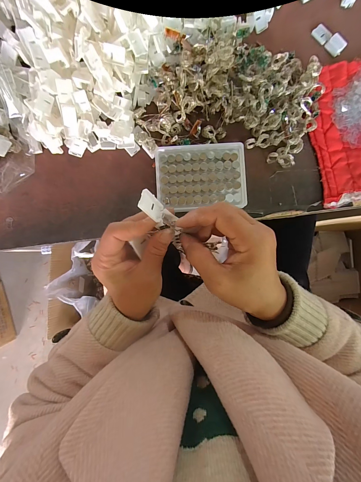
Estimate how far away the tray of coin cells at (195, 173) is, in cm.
34.5
